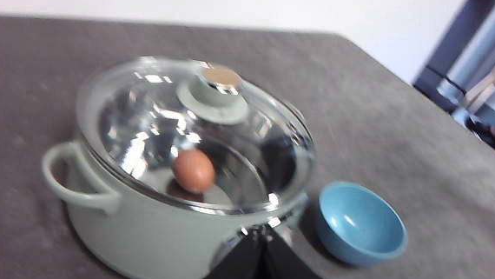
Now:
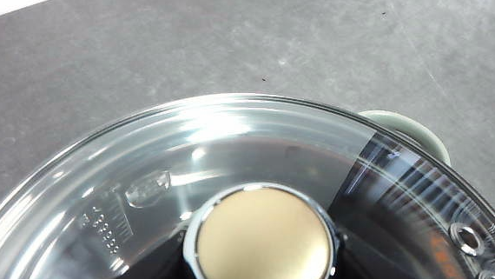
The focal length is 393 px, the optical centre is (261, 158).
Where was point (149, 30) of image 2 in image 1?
[168, 54]
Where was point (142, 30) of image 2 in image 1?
[164, 53]
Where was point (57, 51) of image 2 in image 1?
[109, 47]
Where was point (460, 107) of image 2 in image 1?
[340, 146]
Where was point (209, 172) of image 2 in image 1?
hidden
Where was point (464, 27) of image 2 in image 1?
[359, 112]
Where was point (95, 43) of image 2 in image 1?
[133, 50]
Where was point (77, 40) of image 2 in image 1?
[123, 45]
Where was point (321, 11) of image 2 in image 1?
[277, 78]
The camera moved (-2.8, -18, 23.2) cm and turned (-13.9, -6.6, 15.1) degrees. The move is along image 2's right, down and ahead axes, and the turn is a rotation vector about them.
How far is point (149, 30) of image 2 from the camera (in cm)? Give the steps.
Match in image 1: (168, 54)
Lens distortion: small
Without the rotation = (168, 54) rotated by (13.9, 6.6, -15.1) degrees = (170, -27)
Disparity in y = -27 - 30 = -57 px
Pixels from centre = -27 - 158 = -185 px
Depth = (focal length * move down - pixels from centre * move ahead) / disparity = (393 * (-18) - (-185) * 23.2) / (-57) = (-7074 - (-4292)) / (-57) = -2782 / (-57) = 48.8 cm
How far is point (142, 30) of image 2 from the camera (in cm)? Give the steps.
Match in image 1: (164, 53)
Lens distortion: small
Without the rotation = (164, 53) rotated by (13.9, 6.6, -15.1) degrees = (166, -27)
Disparity in y = -27 - 30 = -57 px
Pixels from centre = -27 - 158 = -185 px
Depth = (focal length * move down - pixels from centre * move ahead) / disparity = (393 * (-18) - (-185) * 23.2) / (-57) = (-7074 - (-4292)) / (-57) = -2782 / (-57) = 48.8 cm
